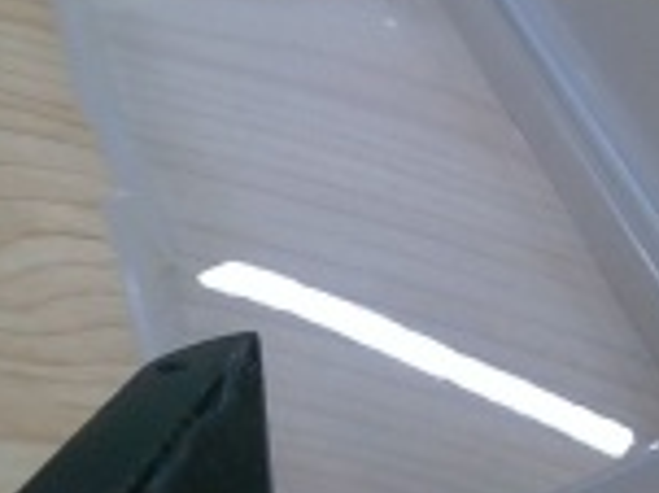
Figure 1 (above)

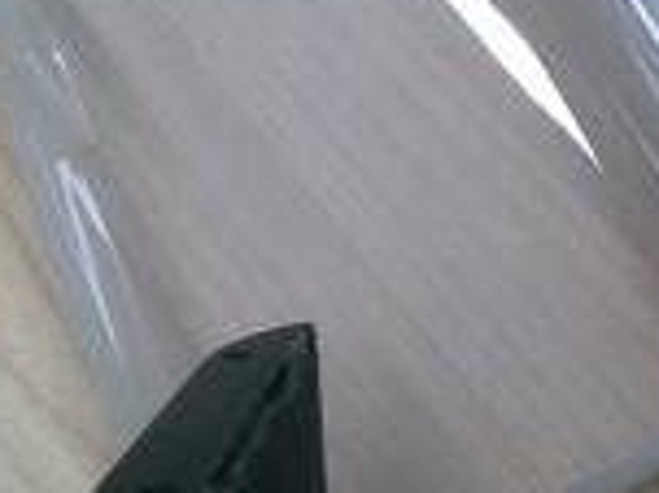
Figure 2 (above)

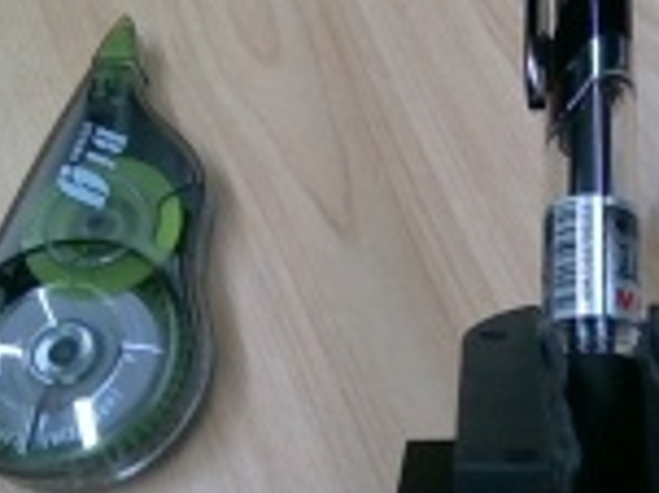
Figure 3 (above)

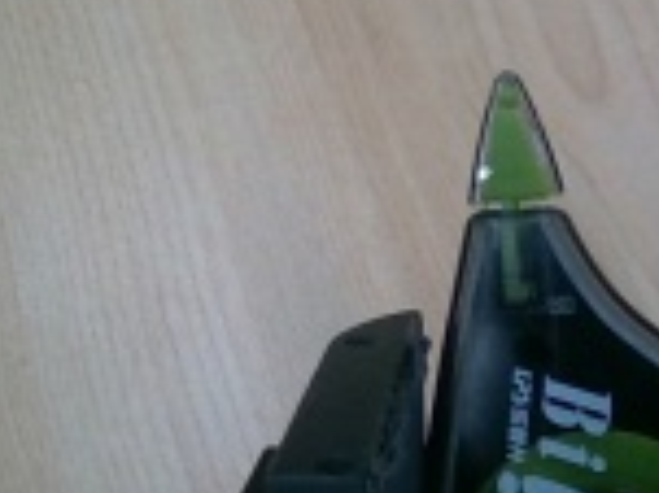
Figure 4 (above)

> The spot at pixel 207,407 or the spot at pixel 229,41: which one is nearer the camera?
the spot at pixel 207,407
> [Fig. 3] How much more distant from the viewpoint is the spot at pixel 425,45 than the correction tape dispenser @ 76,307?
Around 2.9 cm deeper.
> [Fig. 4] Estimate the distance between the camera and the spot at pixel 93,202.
About 17.3 cm.
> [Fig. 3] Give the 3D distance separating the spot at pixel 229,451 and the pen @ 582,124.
That's roughly 10.6 cm.
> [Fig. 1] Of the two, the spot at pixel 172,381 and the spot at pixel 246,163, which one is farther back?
The spot at pixel 246,163, by depth.
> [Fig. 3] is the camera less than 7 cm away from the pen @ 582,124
No.
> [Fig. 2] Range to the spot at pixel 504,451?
Maybe 11.1 cm.
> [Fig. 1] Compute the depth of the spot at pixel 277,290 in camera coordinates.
About 16.2 cm from the camera.
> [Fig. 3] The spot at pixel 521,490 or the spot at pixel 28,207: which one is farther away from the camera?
The spot at pixel 28,207 is further.
